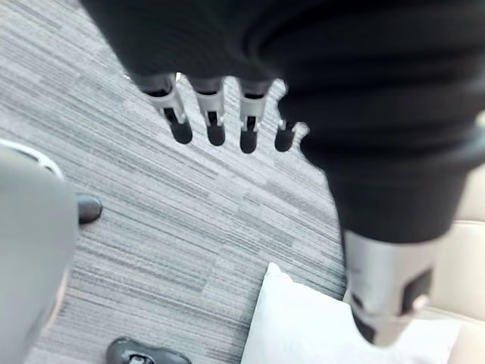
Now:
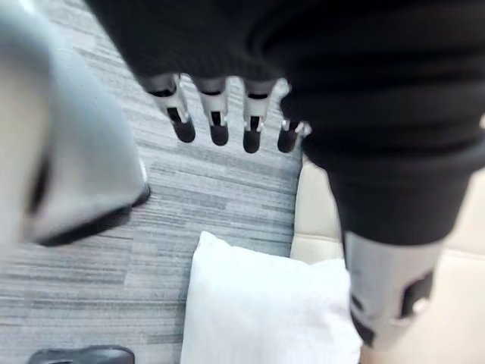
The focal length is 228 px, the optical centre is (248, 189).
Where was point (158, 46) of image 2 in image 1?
on the gripper
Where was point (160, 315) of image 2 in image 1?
[222, 330]
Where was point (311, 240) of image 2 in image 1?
hidden
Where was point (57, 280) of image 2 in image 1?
[154, 275]
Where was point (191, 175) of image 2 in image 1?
[271, 210]
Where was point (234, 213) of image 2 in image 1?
[297, 252]
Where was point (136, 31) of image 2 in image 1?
on the gripper
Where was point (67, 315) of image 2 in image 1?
[153, 309]
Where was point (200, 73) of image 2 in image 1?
on the gripper
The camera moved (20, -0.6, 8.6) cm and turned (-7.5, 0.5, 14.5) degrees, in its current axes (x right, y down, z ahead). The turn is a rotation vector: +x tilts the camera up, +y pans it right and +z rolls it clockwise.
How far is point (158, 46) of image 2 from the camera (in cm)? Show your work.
Match in image 1: it moves with the camera, so can't triangulate
Depth by eye: about 6.5 cm
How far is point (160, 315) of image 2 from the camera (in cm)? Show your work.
Match in image 1: (222, 330)
Lens distortion: small
With the camera's turn undone = (222, 330) rotated by (7.5, -0.5, -14.5) degrees = (252, 294)
Disparity in x = 252 - 160 = 92 px
Pixels from centre = 252 - 248 = 4 px
Depth = (focal length * move right - pixels from centre * move ahead) / disparity = (228 * 20 - 4 * 8.6) / 92 = (4560 - 34.4) / 92 = 4525.6 / 92 = 49.2 cm
